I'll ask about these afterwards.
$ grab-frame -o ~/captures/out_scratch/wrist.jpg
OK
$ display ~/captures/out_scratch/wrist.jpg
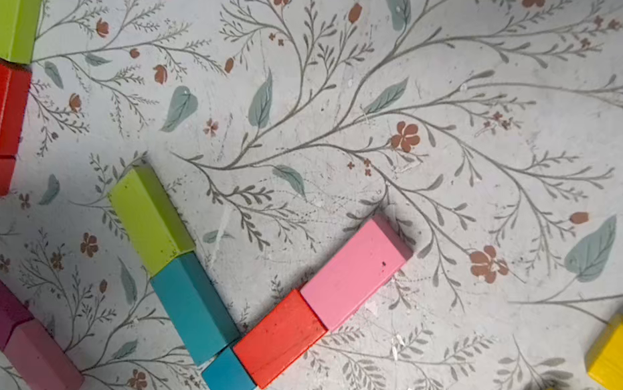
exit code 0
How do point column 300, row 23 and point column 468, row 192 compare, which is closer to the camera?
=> Point column 468, row 192
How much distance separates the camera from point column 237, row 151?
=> 11.4 in
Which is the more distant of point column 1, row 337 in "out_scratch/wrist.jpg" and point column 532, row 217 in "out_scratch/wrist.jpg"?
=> Point column 1, row 337 in "out_scratch/wrist.jpg"
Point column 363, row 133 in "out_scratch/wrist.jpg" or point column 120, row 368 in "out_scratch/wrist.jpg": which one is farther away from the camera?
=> Point column 120, row 368 in "out_scratch/wrist.jpg"
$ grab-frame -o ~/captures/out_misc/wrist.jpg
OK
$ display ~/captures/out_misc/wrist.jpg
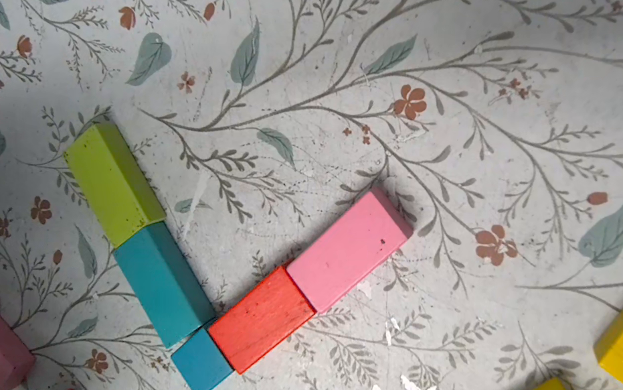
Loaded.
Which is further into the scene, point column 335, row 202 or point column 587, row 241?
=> Point column 335, row 202
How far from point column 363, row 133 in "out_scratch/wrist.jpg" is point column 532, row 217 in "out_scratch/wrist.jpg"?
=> 3.9 in
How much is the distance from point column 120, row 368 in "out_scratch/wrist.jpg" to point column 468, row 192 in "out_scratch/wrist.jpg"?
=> 10.8 in
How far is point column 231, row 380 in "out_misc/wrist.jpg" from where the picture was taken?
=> 10.9 in
